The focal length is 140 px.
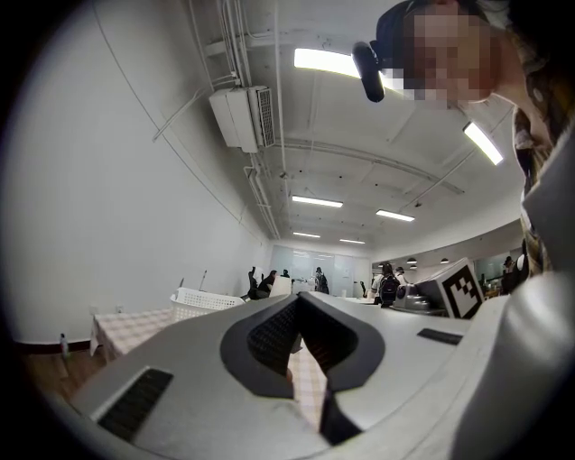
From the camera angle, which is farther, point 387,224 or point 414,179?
point 387,224

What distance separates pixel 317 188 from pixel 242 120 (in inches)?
103.14

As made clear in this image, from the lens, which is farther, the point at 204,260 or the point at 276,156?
the point at 276,156

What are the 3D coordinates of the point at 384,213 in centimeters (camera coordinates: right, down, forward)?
(232.9, -39.1, 277.7)

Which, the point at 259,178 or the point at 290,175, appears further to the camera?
the point at 290,175

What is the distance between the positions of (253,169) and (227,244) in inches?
65.43

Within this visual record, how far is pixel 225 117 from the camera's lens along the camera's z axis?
4.450 feet

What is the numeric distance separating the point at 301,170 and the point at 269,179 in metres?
0.798

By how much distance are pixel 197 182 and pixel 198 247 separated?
3.175 feet

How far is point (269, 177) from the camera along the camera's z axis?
293.9 cm

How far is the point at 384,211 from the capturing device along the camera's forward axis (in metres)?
2.740

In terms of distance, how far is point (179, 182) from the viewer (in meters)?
1.346

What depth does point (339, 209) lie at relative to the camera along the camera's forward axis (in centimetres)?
450.4

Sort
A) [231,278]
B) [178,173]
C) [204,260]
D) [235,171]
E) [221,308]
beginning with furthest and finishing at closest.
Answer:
[231,278] → [235,171] → [204,260] → [178,173] → [221,308]

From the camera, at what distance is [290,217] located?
582.8 cm

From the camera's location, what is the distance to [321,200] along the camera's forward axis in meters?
2.883

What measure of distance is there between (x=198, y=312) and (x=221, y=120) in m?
2.076

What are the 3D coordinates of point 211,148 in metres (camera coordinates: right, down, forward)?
(-1.161, -1.219, 1.719)

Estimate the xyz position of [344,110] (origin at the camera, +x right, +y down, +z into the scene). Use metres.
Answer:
(0.794, -1.729, 1.450)

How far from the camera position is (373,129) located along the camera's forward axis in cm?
158.5

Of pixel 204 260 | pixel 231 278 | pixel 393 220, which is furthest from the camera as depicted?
pixel 393 220

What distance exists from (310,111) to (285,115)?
1.316 feet

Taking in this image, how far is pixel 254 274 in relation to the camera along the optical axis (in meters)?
3.452
